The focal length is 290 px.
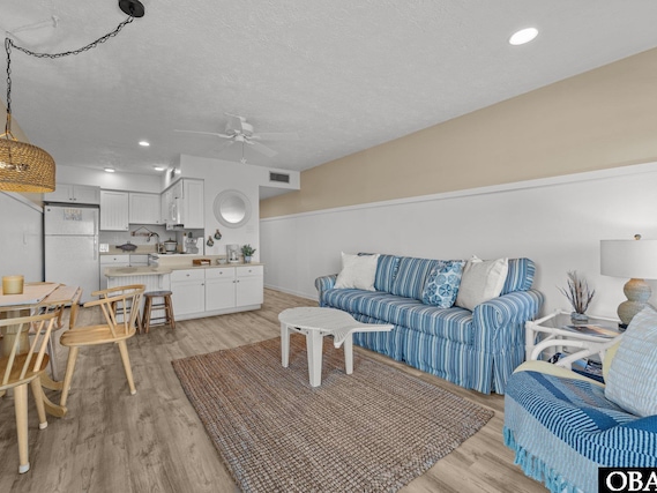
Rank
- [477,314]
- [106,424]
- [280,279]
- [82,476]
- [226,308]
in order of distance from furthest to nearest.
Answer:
1. [280,279]
2. [226,308]
3. [477,314]
4. [106,424]
5. [82,476]

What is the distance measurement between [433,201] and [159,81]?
313cm

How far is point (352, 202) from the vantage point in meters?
4.86

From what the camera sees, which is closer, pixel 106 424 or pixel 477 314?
pixel 106 424

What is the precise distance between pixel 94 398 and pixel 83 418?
0.86 ft

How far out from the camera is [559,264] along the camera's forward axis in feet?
9.03

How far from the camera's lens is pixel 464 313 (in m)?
2.65

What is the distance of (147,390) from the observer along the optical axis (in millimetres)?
2271

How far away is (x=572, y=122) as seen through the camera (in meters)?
2.67

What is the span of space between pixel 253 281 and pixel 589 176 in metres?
4.29

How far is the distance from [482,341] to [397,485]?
51.2 inches

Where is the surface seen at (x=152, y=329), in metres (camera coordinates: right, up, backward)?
(-2.38, -1.12, -3.86)

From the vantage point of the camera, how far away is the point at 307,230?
5810 millimetres

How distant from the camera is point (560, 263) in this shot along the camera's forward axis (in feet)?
9.01

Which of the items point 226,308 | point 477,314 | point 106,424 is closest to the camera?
point 106,424

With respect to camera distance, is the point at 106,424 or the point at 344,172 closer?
the point at 106,424

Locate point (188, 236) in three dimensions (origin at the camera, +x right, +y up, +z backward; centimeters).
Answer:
(-270, 20, -552)

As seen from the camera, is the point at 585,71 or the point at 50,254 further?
the point at 50,254

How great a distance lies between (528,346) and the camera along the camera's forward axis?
244 centimetres

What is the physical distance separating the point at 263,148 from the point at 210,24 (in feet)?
5.73

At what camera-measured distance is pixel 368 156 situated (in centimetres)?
455

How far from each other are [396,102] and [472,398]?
276 cm

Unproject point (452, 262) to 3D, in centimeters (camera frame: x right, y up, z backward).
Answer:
(125, -16, -307)
